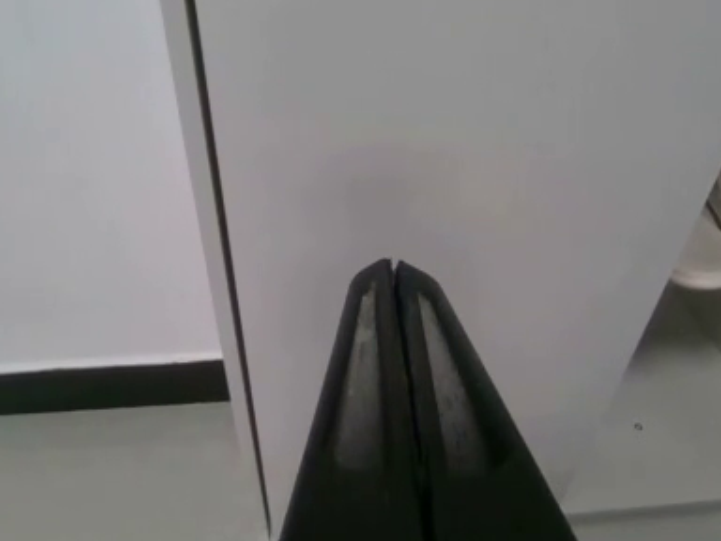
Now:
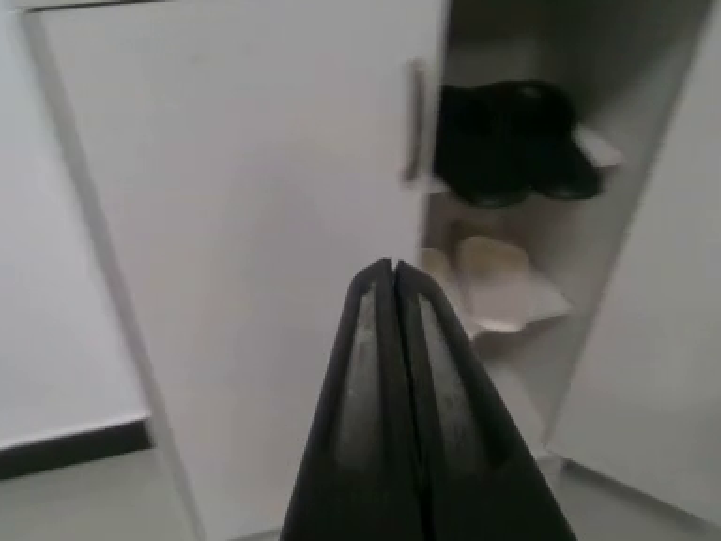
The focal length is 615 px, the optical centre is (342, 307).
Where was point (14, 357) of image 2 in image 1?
[53, 243]
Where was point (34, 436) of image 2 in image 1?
[72, 359]
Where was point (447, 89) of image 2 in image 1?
out of view
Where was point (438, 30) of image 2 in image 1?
out of view
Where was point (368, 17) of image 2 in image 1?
out of view
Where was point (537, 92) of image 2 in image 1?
out of view
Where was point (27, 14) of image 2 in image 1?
out of view
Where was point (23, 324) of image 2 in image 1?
[68, 193]
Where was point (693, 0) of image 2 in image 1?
out of view
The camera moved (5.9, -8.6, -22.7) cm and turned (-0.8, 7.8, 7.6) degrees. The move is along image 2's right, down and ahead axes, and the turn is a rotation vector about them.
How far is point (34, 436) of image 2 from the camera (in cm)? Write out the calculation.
Same point in image 1: (72, 359)
Lens distortion: small
Without the rotation = (72, 359) rotated by (0.8, -7.8, -7.6) degrees = (-24, 397)
Disparity in x = -24 - 34 = -58 px
Pixels from centre = -24 - 342 = -366 px
Depth = (focal length × move right - pixels from centre × move ahead) / disparity = (615 × 5.9 - (-366) × (-22.7)) / (-58) = (3628.5 - 8308.2) / (-58) = -4679.7 / (-58) = 80.7 cm
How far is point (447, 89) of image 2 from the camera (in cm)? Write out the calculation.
Same point in image 1: out of view, so can't triangulate
Estimated depth ≈ 58.1 cm
